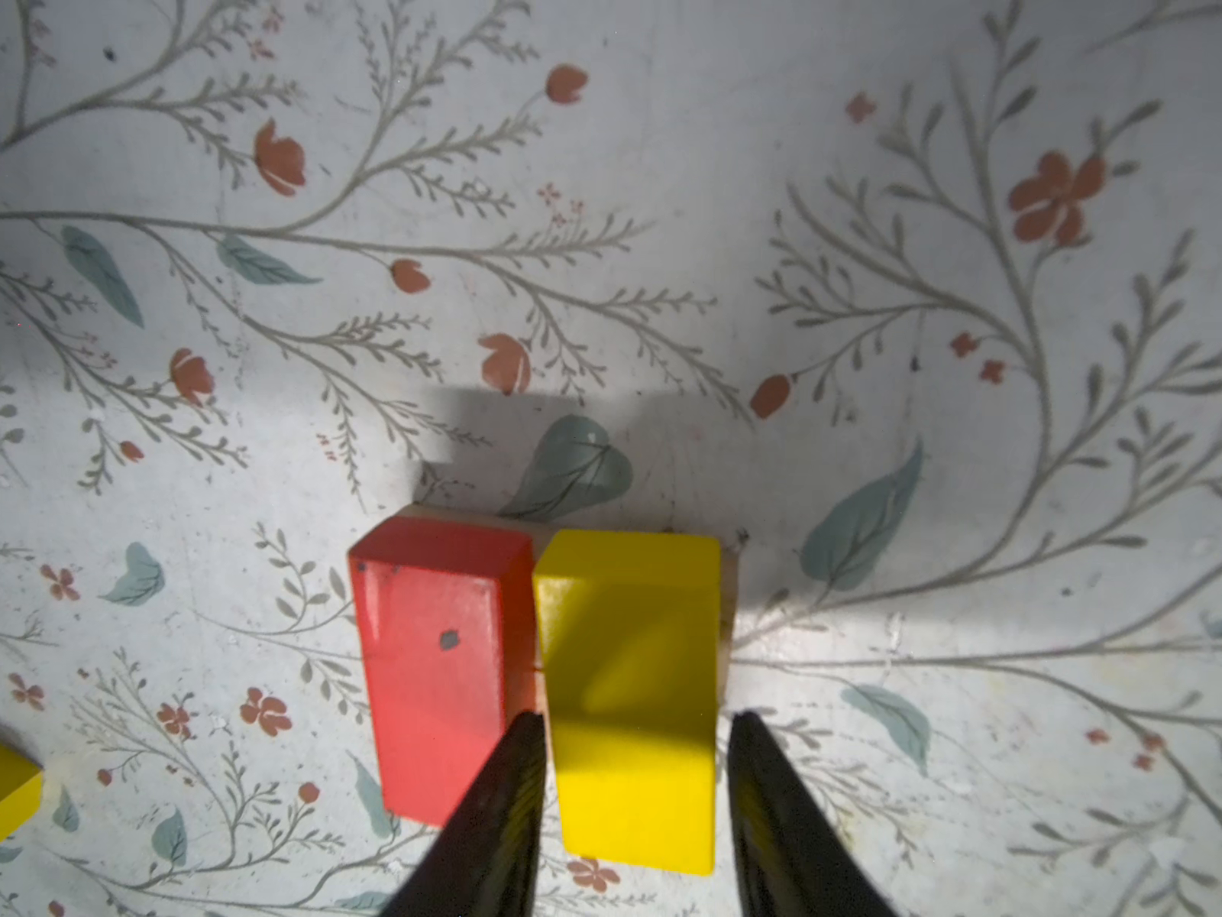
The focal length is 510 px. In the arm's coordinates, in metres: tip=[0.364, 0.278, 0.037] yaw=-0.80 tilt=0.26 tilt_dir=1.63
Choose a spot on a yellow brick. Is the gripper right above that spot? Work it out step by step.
Yellow brick: pixel (628, 635)
Going straight down, the gripper lands at: (632, 740)
Error right in the image ≈ 0.001 m
Error up in the image ≈ 0.025 m
Image right, in the arm's axes = (cos(yaw), sin(yaw)) = (cos(-0.80), sin(-0.80)) = (0.697, -0.717)
Image up, in the arm's axes = (-sin(yaw), cos(yaw)) = (0.717, 0.697)
Move = error right × image right + error up × image up = 0.001 × (0.697, -0.717) + 0.025 × (0.717, 0.697) = (0.019, 0.017) m
Target = tip + move = (0.364, 0.278) + (0.019, 0.017) = (0.383, 0.295) m
Distance to move = √(0.019² + 0.017²) = 0.025 m
Lined up (within 0.02 m)? 0.025 ≥ 0.02, so no
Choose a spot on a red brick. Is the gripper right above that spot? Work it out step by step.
Red brick: pixel (440, 650)
Going straight down, the gripper lands at: (632, 740)
Error right in the image ≈ -0.033 m
Error up in the image ≈ 0.017 m
Image right, in the arm's axes = (cos(yaw), sin(yaw)) = (cos(-0.80), sin(-0.80)) = (0.697, -0.717)
Image up, in the arm's axes = (-sin(yaw), cos(yaw)) = (0.717, 0.697)
Move = error right × image right + error up × image up = -0.033 × (0.697, -0.717) + 0.017 × (0.717, 0.697) = (-0.011, 0.036) m
Target = tip + move = (0.364, 0.278) + (-0.011, 0.036) = (0.353, 0.314) m
Distance to move = √((-0.011)² + 0.036²) = 0.038 m
Lined up (within 0.02 m)? 0.038 ≥ 0.02, so no
